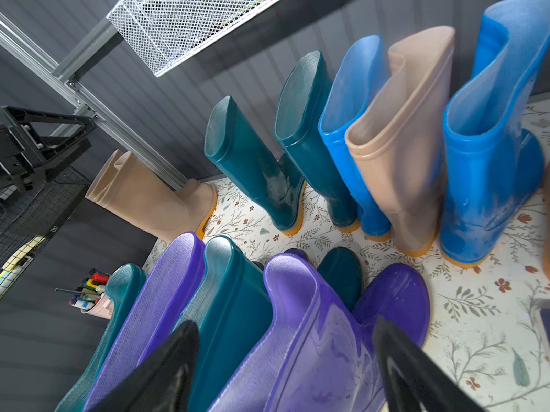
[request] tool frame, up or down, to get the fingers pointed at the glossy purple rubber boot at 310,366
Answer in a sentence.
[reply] In the end effector's frame, pointing straight at the glossy purple rubber boot at 310,366 requires the gripper to move down.
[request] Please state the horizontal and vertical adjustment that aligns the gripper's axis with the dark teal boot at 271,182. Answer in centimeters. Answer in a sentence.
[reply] The alignment correction needed for the dark teal boot at 271,182 in the end effector's frame is 4.1 centimeters left and 8.5 centimeters down.
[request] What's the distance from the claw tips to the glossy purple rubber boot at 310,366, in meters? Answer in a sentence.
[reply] The gap between the jaw tips and the glossy purple rubber boot at 310,366 is about 0.070 meters.
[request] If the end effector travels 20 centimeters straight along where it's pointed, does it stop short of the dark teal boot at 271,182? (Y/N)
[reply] Y.
